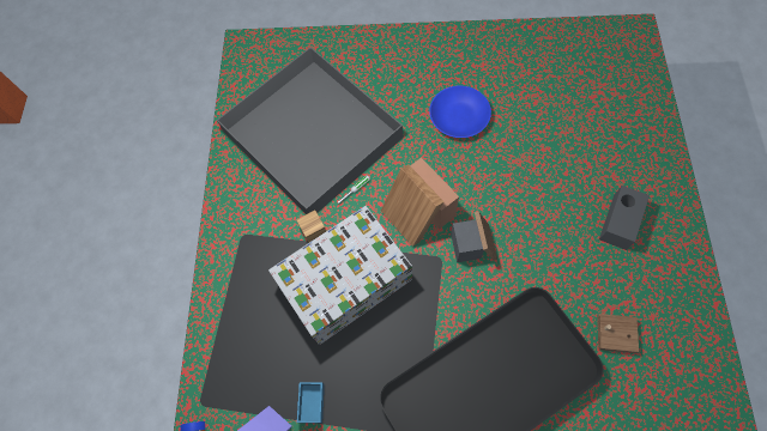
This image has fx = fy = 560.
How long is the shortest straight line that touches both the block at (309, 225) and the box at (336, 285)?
~3.2 centimetres
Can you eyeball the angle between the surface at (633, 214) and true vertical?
~90 deg
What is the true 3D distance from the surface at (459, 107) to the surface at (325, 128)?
~32.0 centimetres
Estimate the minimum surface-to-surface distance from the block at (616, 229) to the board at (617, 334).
~14.5 centimetres
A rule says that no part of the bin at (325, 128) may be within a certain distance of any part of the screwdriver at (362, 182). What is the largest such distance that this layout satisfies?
~1.2 centimetres
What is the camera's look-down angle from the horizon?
~67 deg
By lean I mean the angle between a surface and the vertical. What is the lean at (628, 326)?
~90 deg
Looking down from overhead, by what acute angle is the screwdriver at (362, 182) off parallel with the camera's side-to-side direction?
~43 deg
